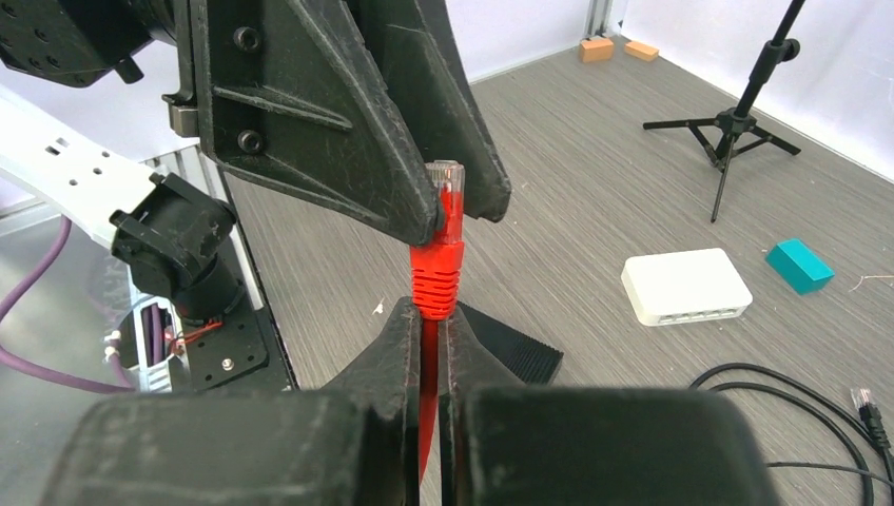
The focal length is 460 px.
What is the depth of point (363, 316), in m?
0.465
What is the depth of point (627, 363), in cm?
41.4
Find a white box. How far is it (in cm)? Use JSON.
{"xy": [684, 287], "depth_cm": 43.5}
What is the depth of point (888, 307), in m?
0.432
